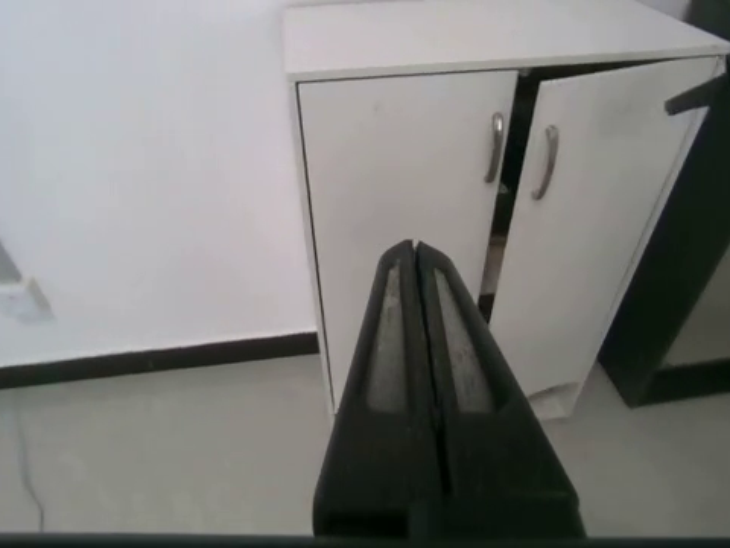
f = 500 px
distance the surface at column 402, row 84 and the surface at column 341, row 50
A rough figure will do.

Around 8 cm.

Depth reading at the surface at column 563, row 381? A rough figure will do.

Around 100 cm.

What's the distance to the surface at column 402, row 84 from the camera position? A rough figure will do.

Around 55 cm.

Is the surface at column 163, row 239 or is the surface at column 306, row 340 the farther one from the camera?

The surface at column 306, row 340.

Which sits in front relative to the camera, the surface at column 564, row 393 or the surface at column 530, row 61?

The surface at column 530, row 61.

